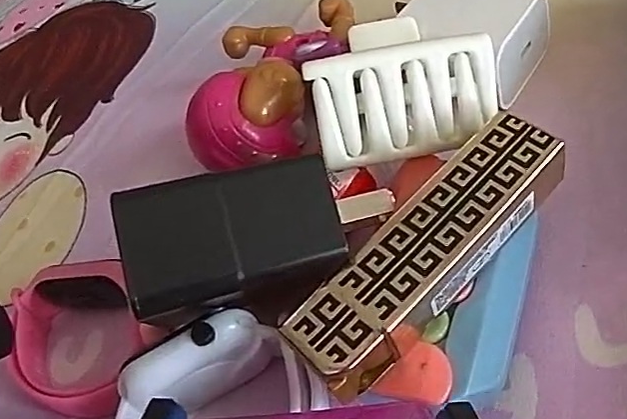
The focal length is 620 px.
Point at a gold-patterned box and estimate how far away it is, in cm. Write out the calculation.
Position in the image: (439, 239)
Edges: (394, 213), (465, 284)
Span in pixels = sqrt((465 - 394)**2 + (284 - 213)**2) = 100 px
Actual span ~ 2.3 cm
Distance = focal length * actual span / span in pixels = 620 * 2.3 / 100 = 14.3 cm
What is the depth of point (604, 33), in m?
0.191
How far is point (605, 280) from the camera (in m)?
0.147
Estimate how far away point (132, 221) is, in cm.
13.3
